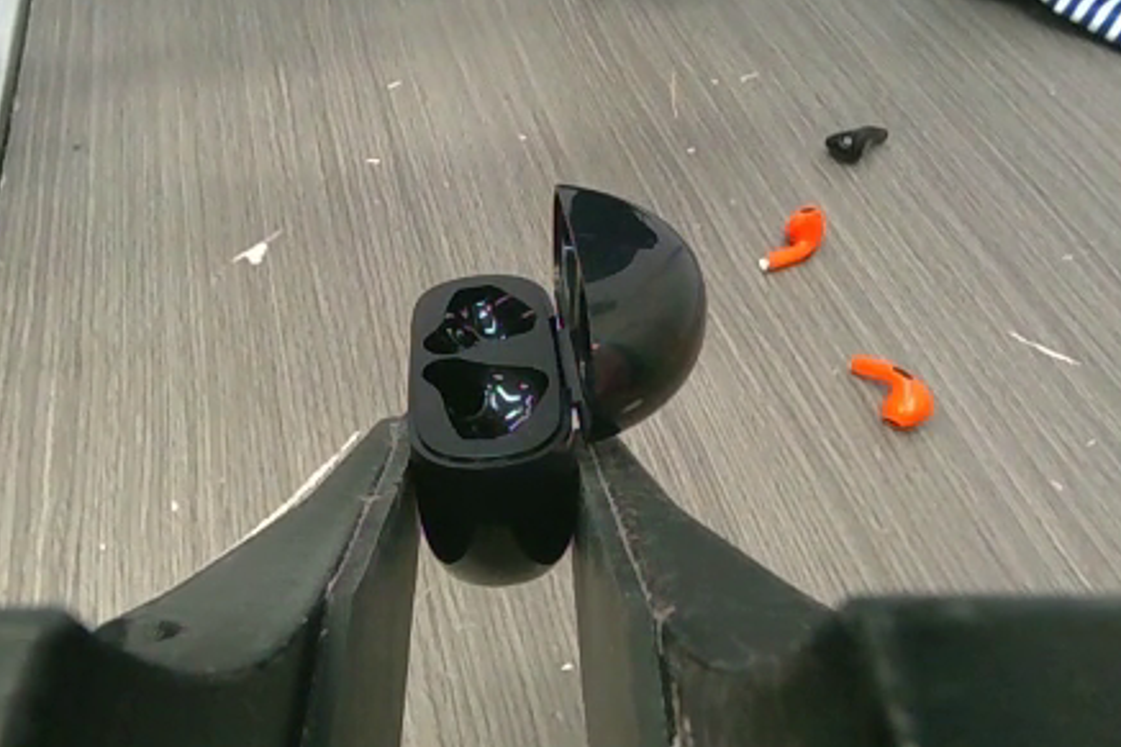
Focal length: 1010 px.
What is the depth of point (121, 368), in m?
0.343
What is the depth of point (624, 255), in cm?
12.8
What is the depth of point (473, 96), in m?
0.456
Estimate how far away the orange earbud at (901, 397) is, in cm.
34.6
